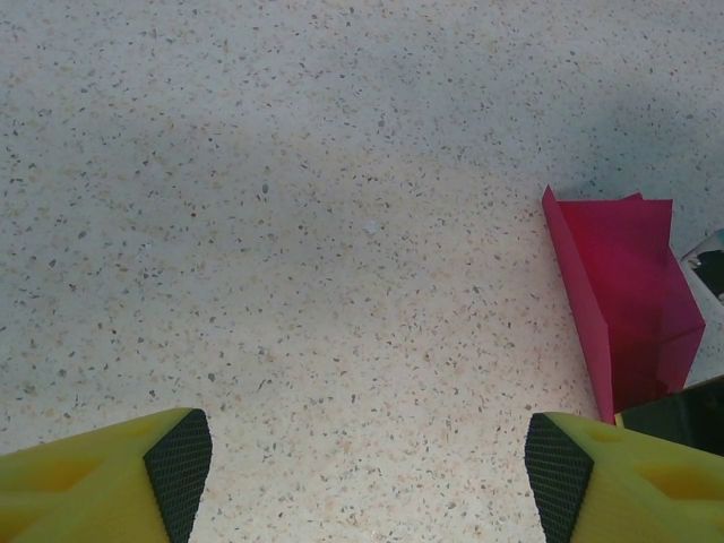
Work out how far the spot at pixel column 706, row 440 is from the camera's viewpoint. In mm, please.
approx. 187 millimeters

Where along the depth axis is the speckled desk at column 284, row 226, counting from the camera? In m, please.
approx. 0.246 meters

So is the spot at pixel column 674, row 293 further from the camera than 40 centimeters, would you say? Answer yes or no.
no

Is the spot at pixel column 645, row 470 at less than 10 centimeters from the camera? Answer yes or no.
yes

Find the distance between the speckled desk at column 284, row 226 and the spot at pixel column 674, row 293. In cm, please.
approx. 24.9 centimeters

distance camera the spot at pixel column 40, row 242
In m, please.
approx. 0.215 meters

